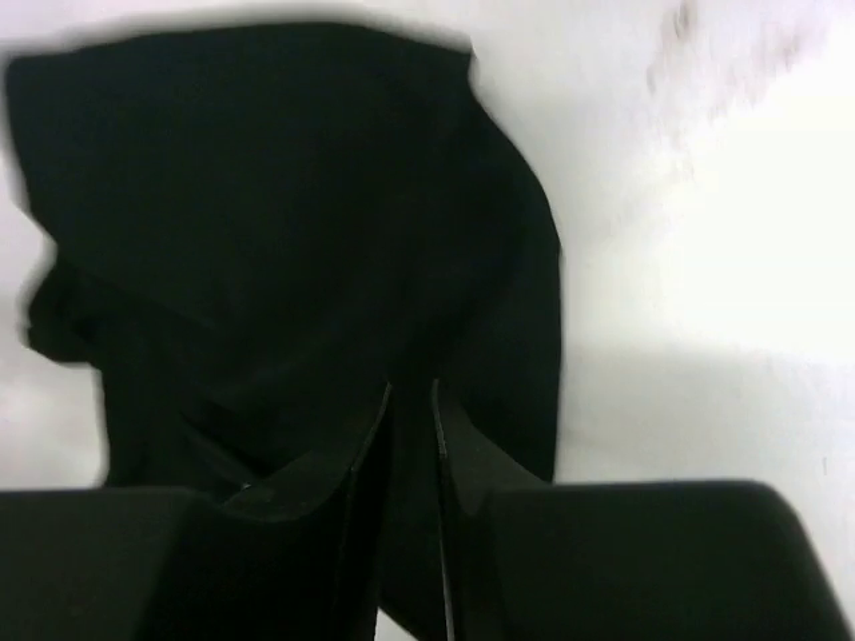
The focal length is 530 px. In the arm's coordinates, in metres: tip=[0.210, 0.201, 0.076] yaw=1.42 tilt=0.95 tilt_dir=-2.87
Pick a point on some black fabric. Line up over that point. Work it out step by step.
Black fabric: at (291, 217)
Going straight down, the gripper lands at: (488, 372)
Gap right in the picture ≈ -0.076 m
Gap up in the picture ≈ 0.062 m
Picture right, in the arm's axes = (cos(yaw), sin(yaw)) = (cos(1.42), sin(1.42)) = (0.150, 0.989)
Picture up, in the arm's axes = (-sin(yaw), cos(yaw)) = (-0.989, 0.150)
Move = gap right * picture right + gap up * picture up = -0.076 * (0.150, 0.989) + 0.062 * (-0.989, 0.150) = (-0.073, -0.066) m
New position = tip + move = (0.210, 0.201) + (-0.073, -0.066) = (0.137, 0.135) m
Distance to move = sqrt((-0.073)^2 + (-0.066)^2) = 0.098 m
Already lined up (within 0.02 m)? 0.098 >= 0.02, so no
